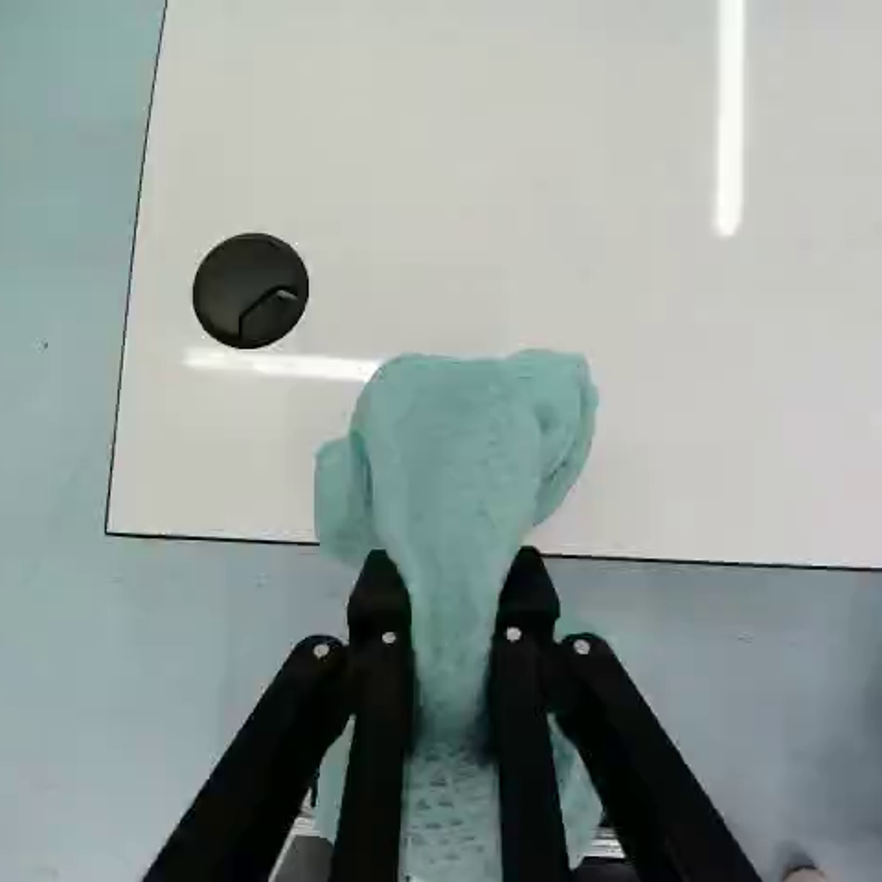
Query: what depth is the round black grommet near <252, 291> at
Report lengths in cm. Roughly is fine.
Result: 33
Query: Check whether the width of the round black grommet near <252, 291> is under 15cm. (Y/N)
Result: Y
